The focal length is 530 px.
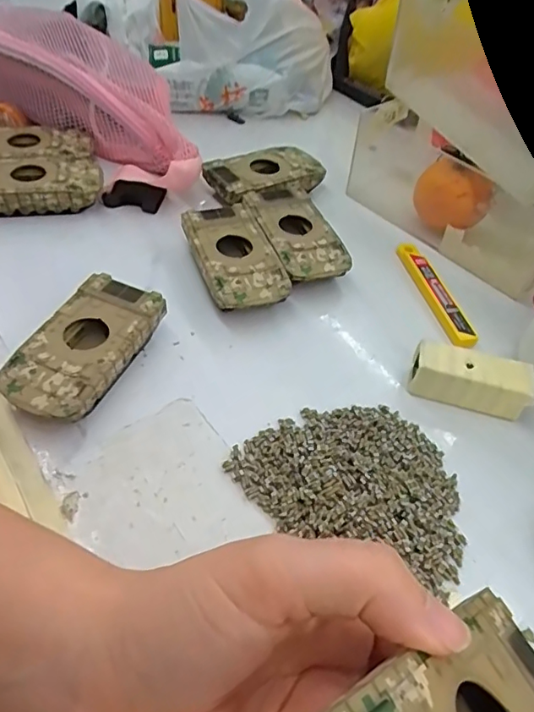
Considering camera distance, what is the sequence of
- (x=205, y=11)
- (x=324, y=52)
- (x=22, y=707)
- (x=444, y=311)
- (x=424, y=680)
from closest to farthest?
(x=424, y=680)
(x=22, y=707)
(x=444, y=311)
(x=205, y=11)
(x=324, y=52)

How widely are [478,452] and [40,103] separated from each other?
0.43 m

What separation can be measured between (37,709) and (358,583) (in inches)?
4.05

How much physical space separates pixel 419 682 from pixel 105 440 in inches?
7.82

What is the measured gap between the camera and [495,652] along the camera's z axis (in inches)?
5.96

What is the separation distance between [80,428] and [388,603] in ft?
0.66

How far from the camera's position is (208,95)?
0.52m

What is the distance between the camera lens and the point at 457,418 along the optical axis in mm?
311

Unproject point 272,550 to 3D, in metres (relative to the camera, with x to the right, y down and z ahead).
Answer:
(0.001, 0.052, 0.141)

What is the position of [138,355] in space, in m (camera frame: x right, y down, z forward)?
(-0.077, 0.000, 0.319)

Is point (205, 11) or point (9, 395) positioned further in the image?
point (205, 11)

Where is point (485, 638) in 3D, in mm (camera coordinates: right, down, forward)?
(63, 81, 153)

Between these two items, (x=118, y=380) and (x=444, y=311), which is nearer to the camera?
(x=118, y=380)

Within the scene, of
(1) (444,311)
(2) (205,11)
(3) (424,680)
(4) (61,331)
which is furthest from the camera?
(2) (205,11)

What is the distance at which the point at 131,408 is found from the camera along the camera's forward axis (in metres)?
0.29

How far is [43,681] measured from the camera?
0.498 ft

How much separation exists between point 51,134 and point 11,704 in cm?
40.7

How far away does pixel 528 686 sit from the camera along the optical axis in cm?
14.9

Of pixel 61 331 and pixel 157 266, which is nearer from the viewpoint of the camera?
pixel 61 331

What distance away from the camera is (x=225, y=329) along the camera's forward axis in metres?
0.34

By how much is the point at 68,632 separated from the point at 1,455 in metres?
0.14

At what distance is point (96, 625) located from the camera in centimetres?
15.1

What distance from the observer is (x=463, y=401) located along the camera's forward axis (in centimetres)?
30.8
